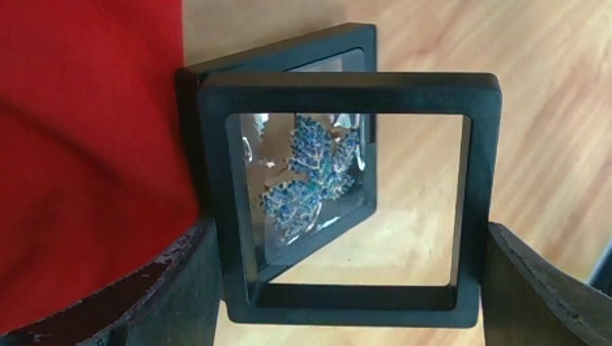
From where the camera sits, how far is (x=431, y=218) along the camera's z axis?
13.9cm

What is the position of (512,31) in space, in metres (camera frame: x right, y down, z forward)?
(0.100, -0.068, 0.264)

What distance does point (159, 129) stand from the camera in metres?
0.13

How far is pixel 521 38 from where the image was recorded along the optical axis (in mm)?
271

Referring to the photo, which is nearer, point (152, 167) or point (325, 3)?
point (152, 167)

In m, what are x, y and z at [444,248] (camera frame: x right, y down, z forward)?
(0.036, 0.019, 0.141)

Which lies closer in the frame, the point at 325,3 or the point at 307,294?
the point at 307,294

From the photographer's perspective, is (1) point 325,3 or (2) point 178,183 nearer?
(2) point 178,183

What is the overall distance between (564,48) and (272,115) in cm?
23.4

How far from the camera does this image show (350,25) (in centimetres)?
18.7

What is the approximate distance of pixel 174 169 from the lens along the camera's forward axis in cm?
13.6

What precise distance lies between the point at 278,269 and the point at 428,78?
0.06m

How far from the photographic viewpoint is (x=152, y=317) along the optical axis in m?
0.09

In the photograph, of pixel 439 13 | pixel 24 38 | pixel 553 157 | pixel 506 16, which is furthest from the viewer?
pixel 553 157

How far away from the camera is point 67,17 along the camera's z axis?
0.12 meters

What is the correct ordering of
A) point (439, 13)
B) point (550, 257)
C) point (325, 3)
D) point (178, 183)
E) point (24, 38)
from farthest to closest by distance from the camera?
1. point (550, 257)
2. point (439, 13)
3. point (325, 3)
4. point (178, 183)
5. point (24, 38)

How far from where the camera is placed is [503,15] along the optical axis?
25.6 centimetres

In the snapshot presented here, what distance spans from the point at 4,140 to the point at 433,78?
9.2 centimetres

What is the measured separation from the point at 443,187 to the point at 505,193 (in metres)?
0.17

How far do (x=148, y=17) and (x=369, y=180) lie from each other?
6.3 cm

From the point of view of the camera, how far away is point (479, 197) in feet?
0.42

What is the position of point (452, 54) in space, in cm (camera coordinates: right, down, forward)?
(6.3, -5.1, 23.6)

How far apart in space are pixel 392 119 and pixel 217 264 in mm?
53
